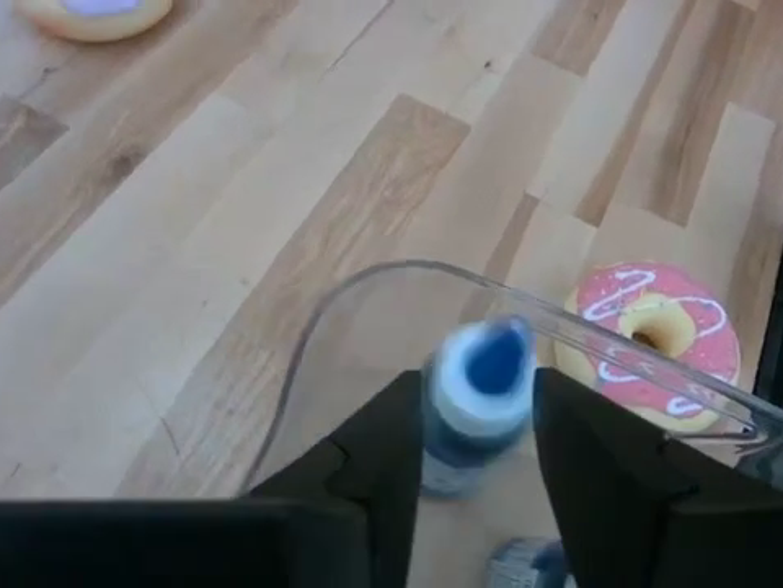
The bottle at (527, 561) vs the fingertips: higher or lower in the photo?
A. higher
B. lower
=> B
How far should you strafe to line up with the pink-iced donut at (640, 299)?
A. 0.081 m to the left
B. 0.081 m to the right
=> B
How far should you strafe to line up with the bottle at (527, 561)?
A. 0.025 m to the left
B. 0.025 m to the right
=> B
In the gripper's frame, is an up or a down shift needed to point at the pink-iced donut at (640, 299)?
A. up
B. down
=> B
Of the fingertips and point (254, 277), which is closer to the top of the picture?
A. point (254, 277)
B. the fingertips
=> A
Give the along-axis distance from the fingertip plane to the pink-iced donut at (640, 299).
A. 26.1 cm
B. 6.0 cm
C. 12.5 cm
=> C
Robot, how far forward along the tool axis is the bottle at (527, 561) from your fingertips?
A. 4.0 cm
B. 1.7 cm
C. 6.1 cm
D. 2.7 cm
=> C
